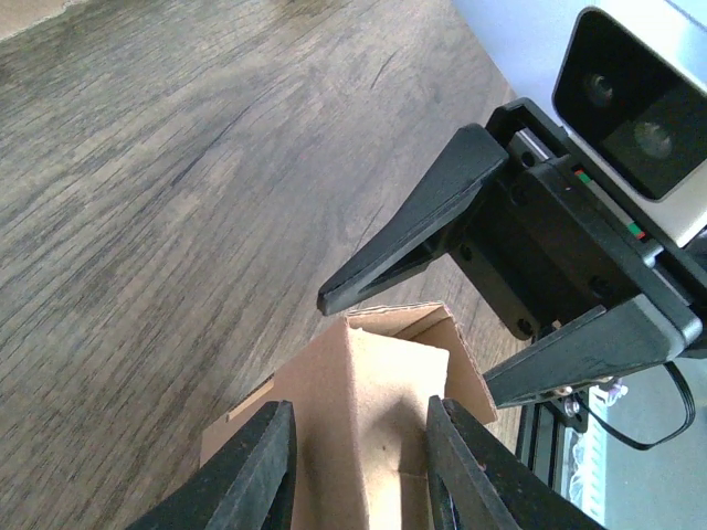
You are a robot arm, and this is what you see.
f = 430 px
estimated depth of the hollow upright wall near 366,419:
83 mm
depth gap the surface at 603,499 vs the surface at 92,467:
226 mm
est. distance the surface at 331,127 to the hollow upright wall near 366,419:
248 mm
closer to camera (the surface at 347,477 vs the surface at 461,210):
the surface at 347,477
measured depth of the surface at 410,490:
83 mm
